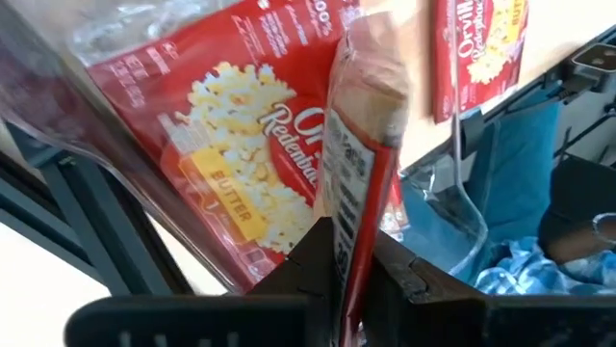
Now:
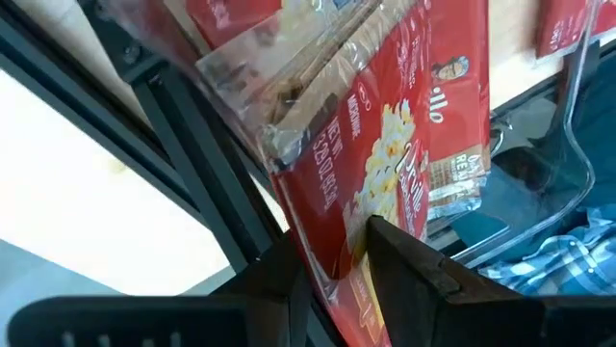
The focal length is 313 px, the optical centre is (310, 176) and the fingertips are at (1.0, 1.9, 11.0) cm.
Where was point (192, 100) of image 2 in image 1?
[103, 179]
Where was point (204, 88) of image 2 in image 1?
[115, 171]
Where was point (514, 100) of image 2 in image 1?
[424, 157]
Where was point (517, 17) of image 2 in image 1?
[415, 91]
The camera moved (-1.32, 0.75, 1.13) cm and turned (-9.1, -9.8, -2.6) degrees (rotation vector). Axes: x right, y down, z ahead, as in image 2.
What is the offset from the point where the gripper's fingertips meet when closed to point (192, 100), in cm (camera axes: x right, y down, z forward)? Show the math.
Match in image 1: (103, 179)
Lens distortion: small
Without the rotation = (103, 179) rotated by (9.1, 9.8, 2.6) degrees = (172, 123)
Shift in y = 123 - 100 = 23 px
Pixels from centre = 123 - 176 = -53 px
Depth = (focal length * move down - pixels from centre * move ahead) / shift = (313 * 0.75 - (-53) * 1.13) / 23 = (234.75 - (-59.89)) / 23 = 294.64 / 23 = 12.8 cm
Right of the camera = (x - centre x) * depth / focal length = (192 - 310) * 12.8 / 313 = -4.8 cm
Down from the camera = (y - centre y) * depth / focal length = (100 - 176) * 12.8 / 313 = -3.1 cm
From the fingertips = (right, down, depth) - fingertips = (-4.8, -3.1, 12.8) - (1.0, 1.9, 11.0) = (-5.8, -5.0, 1.8) cm
Would closing now pinch that exact spot? no
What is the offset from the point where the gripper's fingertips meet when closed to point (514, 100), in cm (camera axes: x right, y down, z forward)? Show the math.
Match in image 1: (424, 157)
Lens distortion: small, but the shift is too small to rely on once the turn is undone
Depth: about 28.6 cm
Right of the camera: about 18.9 cm
Down from the camera: about -7.0 cm
From the fingertips = (right, down, depth) - fingertips = (18.9, -7.0, 28.6) - (1.0, 1.9, 11.0) = (17.9, -8.9, 17.6) cm
Would closing now pinch that exact spot? no
